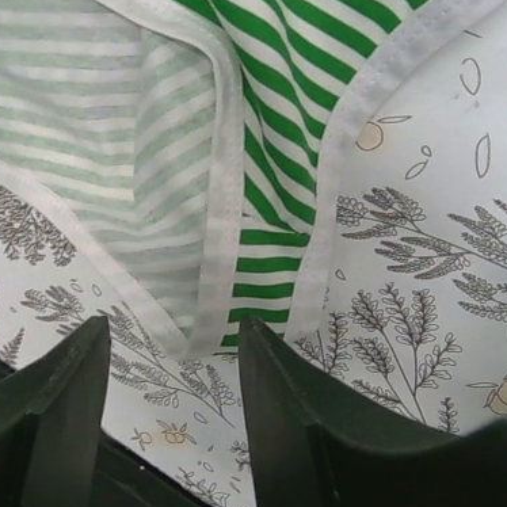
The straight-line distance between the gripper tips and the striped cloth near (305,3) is 4 in.
